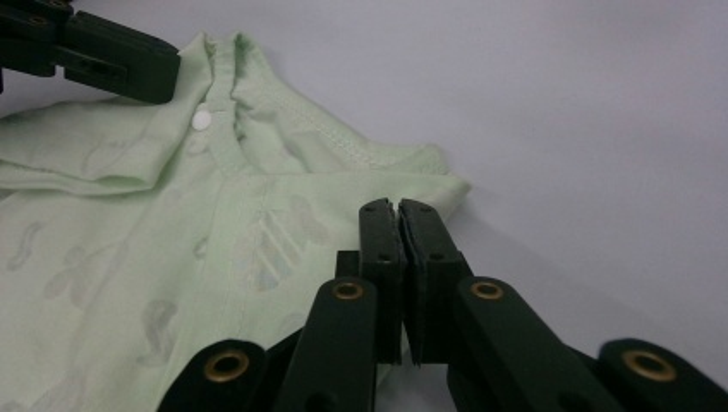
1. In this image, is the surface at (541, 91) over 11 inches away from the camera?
No
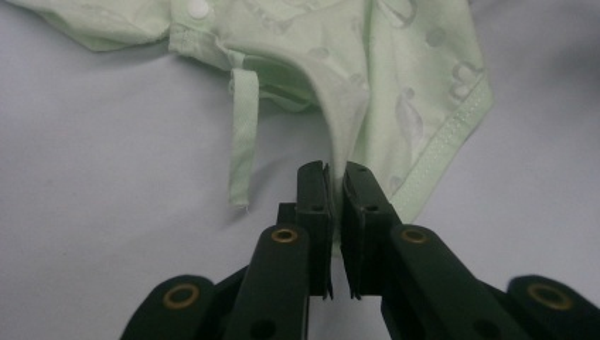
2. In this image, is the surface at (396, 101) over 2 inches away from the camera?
Yes
